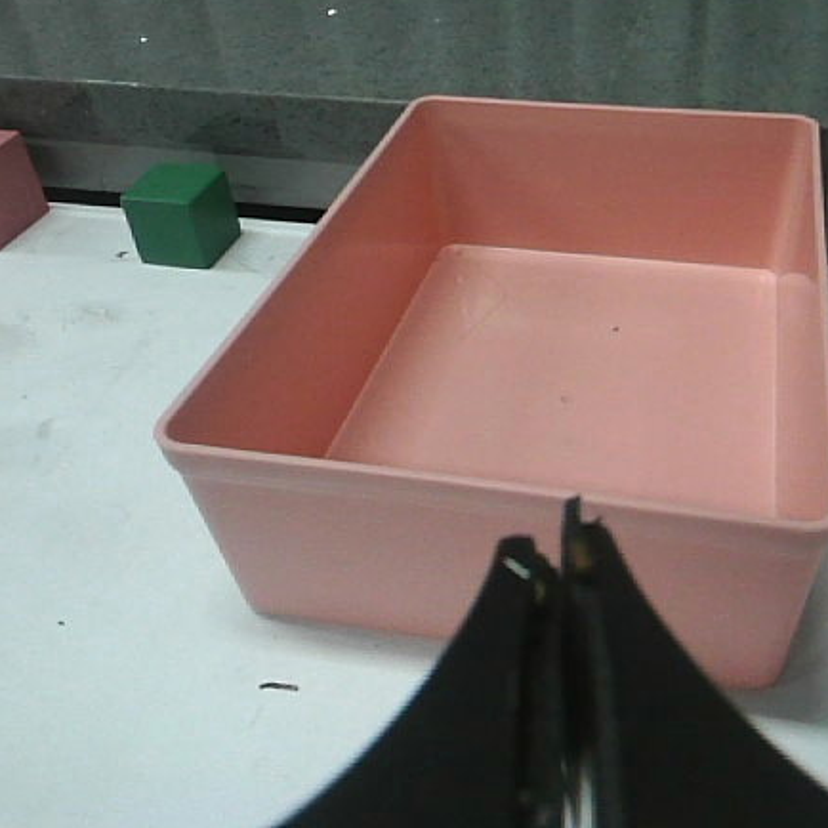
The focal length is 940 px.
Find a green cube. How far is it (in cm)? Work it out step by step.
Pixel: (184, 222)
Endpoints: (165, 162), (196, 266)
Size in pixels = sqrt((196 - 165)**2 + (266 - 162)**2) = 109 px
Real size ~ 7.4 cm
Distance = focal length * real size / size in pixels = 940 * 7.4 / 109 = 63.8 cm
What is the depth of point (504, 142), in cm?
57.7
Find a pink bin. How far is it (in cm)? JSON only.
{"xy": [552, 302], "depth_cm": 57.2}
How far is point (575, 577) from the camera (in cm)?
9.9
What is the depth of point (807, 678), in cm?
36.7
